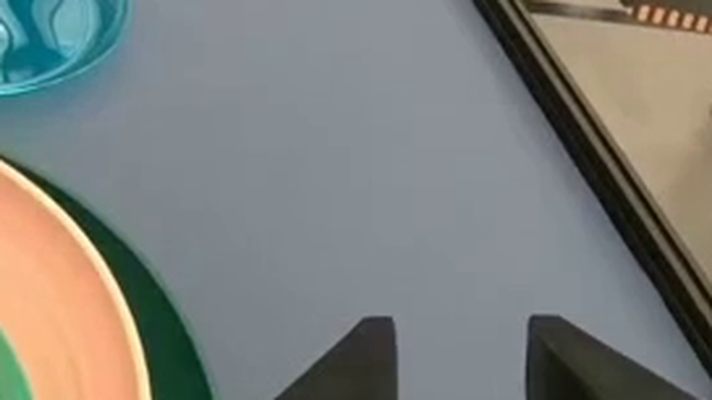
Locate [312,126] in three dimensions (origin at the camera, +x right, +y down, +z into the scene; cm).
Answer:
(-2.1, -3.6, 42.3)

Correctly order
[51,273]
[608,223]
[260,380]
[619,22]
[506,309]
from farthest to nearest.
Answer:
[619,22] → [608,223] → [506,309] → [260,380] → [51,273]

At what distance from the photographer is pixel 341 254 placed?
0.373 meters

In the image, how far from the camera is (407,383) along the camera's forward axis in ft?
1.111

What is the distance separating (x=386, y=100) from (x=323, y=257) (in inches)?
4.85

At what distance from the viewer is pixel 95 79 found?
392 millimetres

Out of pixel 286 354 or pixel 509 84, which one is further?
pixel 509 84

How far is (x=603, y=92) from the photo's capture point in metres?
2.215

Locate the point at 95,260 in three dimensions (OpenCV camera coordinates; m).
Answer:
(-0.071, 0.016, 0.234)

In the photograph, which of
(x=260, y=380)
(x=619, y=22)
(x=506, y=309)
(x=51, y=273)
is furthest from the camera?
(x=619, y=22)

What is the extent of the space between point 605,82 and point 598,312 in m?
1.961

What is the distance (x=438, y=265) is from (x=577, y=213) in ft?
0.343

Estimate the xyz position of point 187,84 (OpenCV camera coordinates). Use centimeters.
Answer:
(-8.1, -5.5, 41.1)

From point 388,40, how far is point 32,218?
0.979 feet

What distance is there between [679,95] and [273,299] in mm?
2233

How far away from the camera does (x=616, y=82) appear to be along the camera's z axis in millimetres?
2266

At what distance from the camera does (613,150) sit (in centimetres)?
47.5

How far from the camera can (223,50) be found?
0.439 metres

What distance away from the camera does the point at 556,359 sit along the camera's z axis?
9.1 cm

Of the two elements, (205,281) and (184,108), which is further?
(184,108)

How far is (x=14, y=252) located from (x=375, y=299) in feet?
0.542

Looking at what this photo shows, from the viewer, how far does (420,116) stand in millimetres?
460

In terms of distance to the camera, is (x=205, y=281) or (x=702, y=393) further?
(x=702, y=393)
